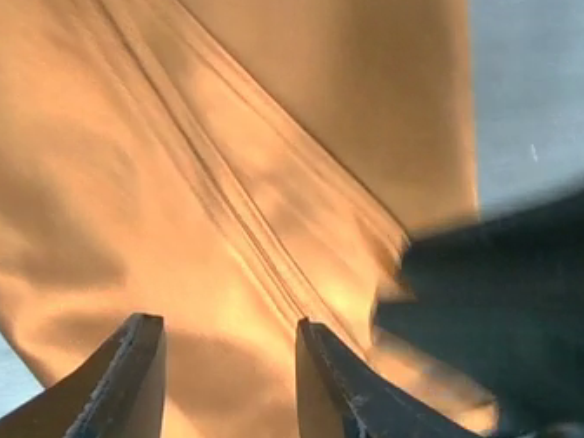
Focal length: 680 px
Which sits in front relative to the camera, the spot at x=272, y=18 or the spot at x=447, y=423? the spot at x=447, y=423
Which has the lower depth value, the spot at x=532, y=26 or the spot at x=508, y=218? the spot at x=508, y=218
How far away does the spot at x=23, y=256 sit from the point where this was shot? 180mm
